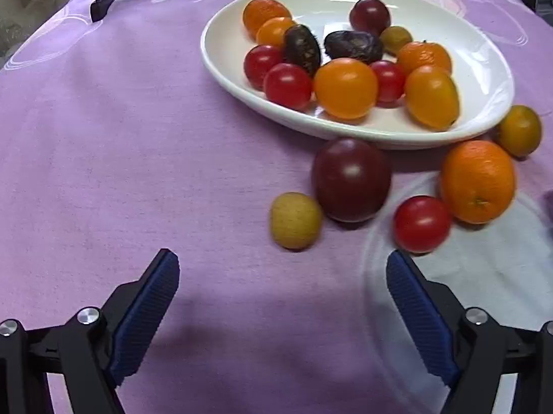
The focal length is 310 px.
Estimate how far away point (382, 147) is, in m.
0.157
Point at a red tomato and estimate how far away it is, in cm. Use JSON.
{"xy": [421, 219], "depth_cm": 13.1}
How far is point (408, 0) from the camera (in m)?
0.280
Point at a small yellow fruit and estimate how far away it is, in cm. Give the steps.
Location: (296, 215)
Opposite edges: (296, 192), (296, 249)
Size in pixels = 249 - 192 = 57 px
Physical size ≈ 2.6 cm
Depth = focal length × physical size / size in pixels = 310 × 2.6 / 57 = 14.1 cm
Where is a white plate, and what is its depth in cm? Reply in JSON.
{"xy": [318, 4], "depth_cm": 29.0}
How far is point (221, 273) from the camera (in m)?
0.139
